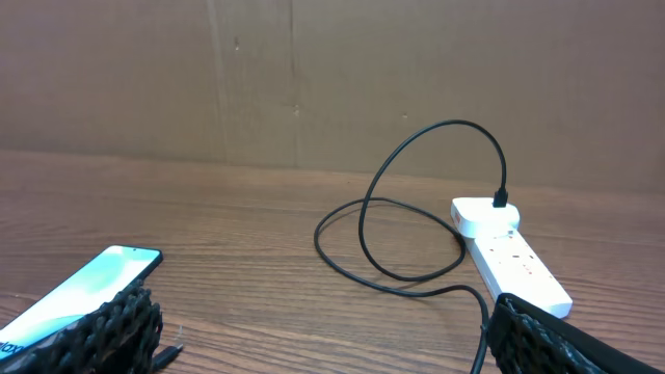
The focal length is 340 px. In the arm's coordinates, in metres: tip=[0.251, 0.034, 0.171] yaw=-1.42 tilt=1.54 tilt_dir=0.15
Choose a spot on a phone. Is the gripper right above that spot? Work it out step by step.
Phone: pixel (123, 264)
Spot straight below the gripper: below the image
Offset right in the image ≈ -0.236 m
Offset up in the image ≈ 0.230 m
Image right, in the arm's axes = (cos(yaw), sin(yaw)) = (cos(-1.42), sin(-1.42)) = (0.150, -0.989)
Image up, in the arm's axes = (-sin(yaw), cos(yaw)) = (0.989, 0.150)
Move = offset right × image right + offset up × image up = -0.236 × (0.150, -0.989) + 0.230 × (0.989, 0.150) = (0.192, 0.268) m
Goal = tip + move = (0.251, 0.034) + (0.192, 0.268) = (0.443, 0.302) m
Length of the move = √(0.192² + 0.268²) = 0.330 m
Lined up (within 0.02 m)? 0.330 ≥ 0.02, so no
